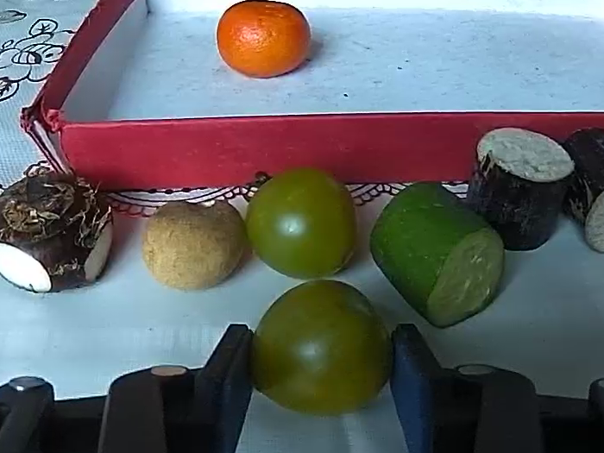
[request] If one person said the brown root chunk at [48, 231] is left of the green tomato at [322, 345] and another said the green tomato at [322, 345] is left of the brown root chunk at [48, 231], which claim would be wrong, the second claim or the first claim?
A. the first claim
B. the second claim
[reply] B
[request] Told to pick the object farther left in the photo, which should the robot choose: the green tomato at [322, 345] or the brown root chunk at [48, 231]?
A. the green tomato
B. the brown root chunk
[reply] B
